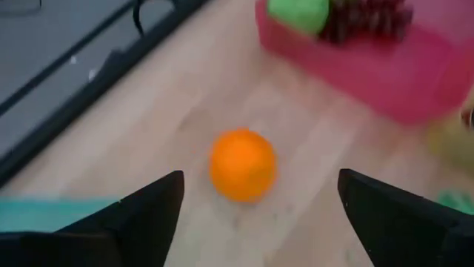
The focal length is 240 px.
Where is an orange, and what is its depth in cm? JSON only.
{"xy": [242, 160], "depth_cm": 22.8}
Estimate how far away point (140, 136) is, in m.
0.311
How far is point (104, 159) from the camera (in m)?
0.301
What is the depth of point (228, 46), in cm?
35.7
